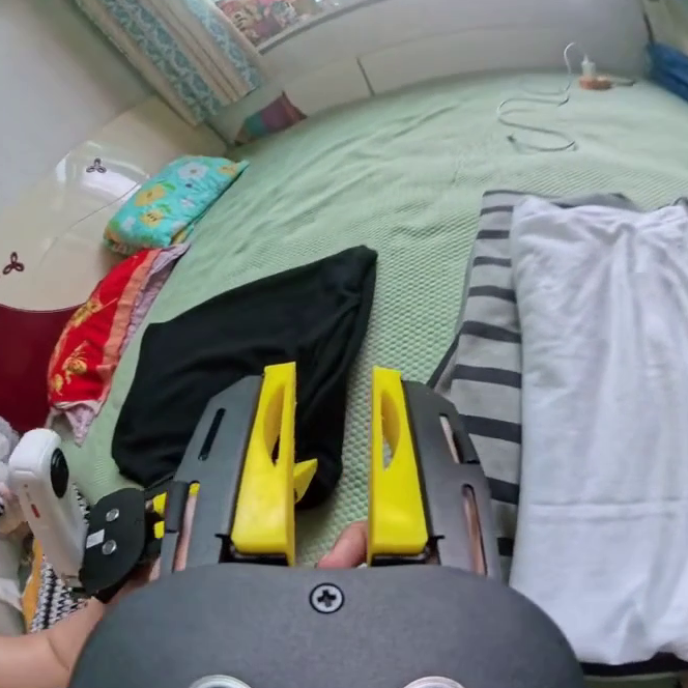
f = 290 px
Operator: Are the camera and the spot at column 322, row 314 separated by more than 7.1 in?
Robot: yes
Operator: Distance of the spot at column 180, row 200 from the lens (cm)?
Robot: 79.5 cm
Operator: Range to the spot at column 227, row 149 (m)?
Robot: 1.261 m
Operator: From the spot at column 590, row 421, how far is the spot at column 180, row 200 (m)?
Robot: 1.073 m
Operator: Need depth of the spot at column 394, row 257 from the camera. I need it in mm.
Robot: 313 mm
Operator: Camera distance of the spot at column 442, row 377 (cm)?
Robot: 19.4 cm
